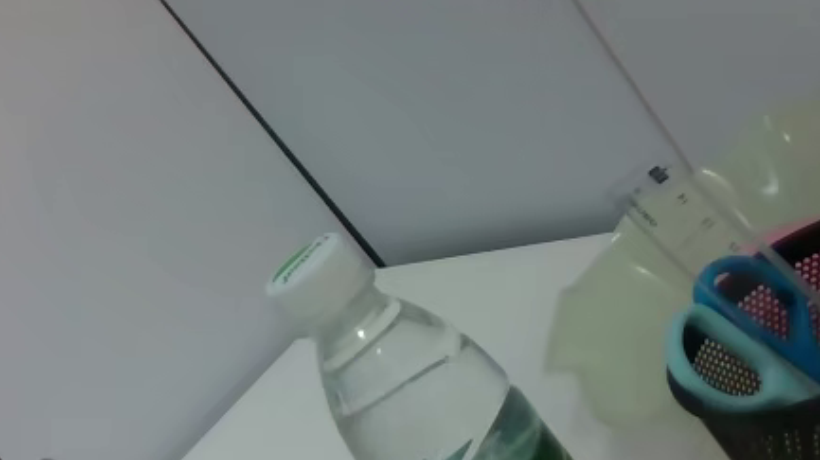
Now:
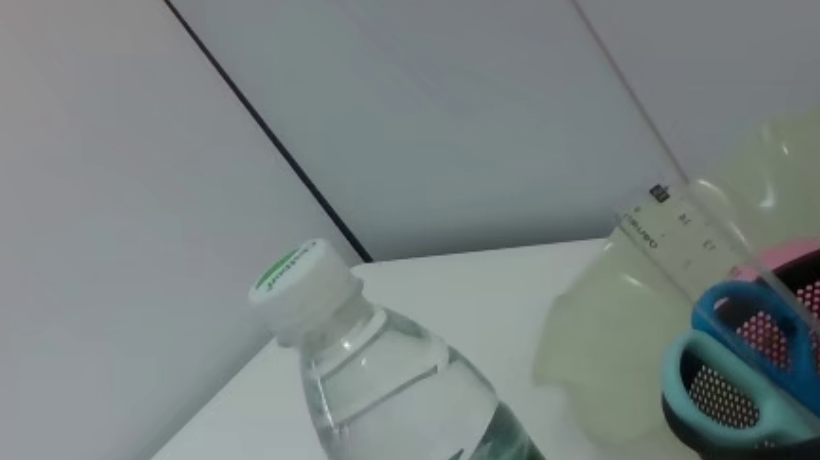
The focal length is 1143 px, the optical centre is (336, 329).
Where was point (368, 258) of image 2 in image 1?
[381, 263]
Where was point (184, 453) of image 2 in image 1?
[206, 459]
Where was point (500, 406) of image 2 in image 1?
[512, 390]
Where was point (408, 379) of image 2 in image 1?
[421, 365]
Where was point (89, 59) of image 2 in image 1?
[102, 76]
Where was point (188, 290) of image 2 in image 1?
[205, 299]
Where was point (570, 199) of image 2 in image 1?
[578, 195]
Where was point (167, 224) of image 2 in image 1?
[182, 235]
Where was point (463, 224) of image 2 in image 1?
[473, 224]
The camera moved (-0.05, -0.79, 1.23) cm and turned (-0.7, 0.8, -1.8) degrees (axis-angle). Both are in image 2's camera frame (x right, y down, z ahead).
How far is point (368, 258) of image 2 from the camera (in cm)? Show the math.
In image 1: (381, 263)
Lens distortion: small
Corrected for the turn = (381, 263) rotated by (0.7, -0.8, 1.8) degrees = (367, 250)
Parallax in y = 250 − 258 = -8 px, too small to triangulate
Estimated depth ≈ 97.4 cm
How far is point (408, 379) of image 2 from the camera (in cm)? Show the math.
In image 1: (421, 365)
Lens distortion: small
Corrected for the turn = (421, 365) rotated by (0.7, -0.8, 1.8) degrees = (404, 353)
Parallax in y = 353 − 379 = -26 px
Pixels from centre = 353 − 329 = 24 px
Depth = (focal length × move down − pixels from centre × move ahead) / parallax = (1143 × (-0.79) − 24 × 1.23) / (-26) = (-902.97 − 29.52) / (-26) = -932.49 / (-26) = 35.9 cm
